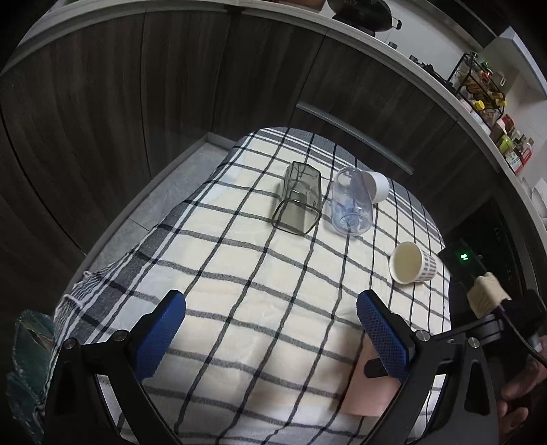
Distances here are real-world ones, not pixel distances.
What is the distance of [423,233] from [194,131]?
3.236 ft

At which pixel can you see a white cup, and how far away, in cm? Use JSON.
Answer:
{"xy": [378, 187], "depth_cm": 35.0}

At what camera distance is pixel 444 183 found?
0.704 metres

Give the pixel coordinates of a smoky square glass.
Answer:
(299, 202)

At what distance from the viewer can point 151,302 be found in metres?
0.193

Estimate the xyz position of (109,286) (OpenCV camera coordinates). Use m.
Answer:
(-0.180, 0.059, 0.177)

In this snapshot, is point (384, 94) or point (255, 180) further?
point (384, 94)

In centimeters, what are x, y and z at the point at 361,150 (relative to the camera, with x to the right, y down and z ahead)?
(39.0, -35.9, 79.9)

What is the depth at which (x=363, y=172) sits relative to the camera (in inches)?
14.28

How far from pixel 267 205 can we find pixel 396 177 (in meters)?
0.787

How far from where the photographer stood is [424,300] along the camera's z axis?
0.322 m

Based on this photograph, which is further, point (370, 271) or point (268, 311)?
point (370, 271)

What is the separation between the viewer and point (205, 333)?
0.206m

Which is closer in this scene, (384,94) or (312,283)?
(312,283)

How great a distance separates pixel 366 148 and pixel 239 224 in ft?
2.468

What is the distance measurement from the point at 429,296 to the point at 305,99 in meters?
0.804

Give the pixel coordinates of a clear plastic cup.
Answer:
[350, 205]

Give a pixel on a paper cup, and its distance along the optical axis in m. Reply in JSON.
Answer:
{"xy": [412, 263], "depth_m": 0.293}

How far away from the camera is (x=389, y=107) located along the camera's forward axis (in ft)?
1.985

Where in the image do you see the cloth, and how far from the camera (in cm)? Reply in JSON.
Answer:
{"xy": [239, 274], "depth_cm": 25.7}

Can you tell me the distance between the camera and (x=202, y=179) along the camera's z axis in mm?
944

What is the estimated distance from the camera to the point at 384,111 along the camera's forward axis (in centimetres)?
62.6
